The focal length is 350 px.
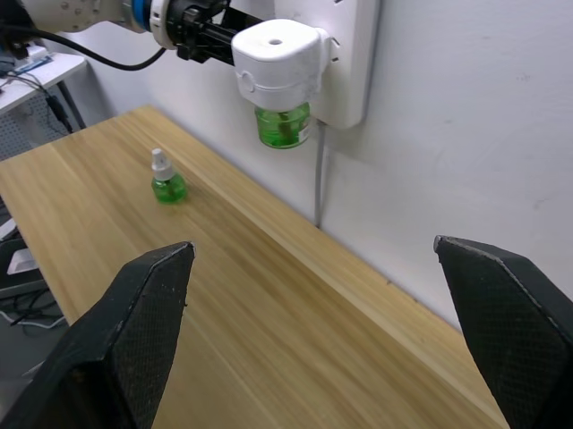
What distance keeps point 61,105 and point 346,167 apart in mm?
1036

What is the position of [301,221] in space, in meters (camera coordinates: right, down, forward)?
(0.018, 0.007, 0.459)

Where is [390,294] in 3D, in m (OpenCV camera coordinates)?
(0.112, 0.086, 0.380)

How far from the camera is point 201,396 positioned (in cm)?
31.5

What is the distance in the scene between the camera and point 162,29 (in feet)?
1.00

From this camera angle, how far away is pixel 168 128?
631 mm

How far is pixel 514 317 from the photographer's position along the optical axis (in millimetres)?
69

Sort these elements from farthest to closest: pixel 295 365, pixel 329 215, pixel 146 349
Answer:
pixel 329 215 > pixel 295 365 > pixel 146 349

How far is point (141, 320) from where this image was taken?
6.8 centimetres

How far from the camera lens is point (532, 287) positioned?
0.222 ft

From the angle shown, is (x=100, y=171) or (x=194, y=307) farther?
(x=100, y=171)

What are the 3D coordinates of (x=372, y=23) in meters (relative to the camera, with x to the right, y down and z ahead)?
(0.059, -0.134, 0.242)

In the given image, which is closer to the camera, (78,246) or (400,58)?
(400,58)

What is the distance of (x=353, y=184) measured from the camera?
0.36 meters

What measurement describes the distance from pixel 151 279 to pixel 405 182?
0.27 metres

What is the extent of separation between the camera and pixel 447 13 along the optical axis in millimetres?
208

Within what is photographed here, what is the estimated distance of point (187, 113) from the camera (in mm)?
593

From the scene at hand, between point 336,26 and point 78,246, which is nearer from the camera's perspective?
point 336,26

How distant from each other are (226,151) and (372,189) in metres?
0.28

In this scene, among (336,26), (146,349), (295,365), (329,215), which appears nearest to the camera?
(146,349)

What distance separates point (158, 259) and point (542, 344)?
0.08 metres

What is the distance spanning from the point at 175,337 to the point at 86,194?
1.669ft

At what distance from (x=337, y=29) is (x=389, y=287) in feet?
0.87
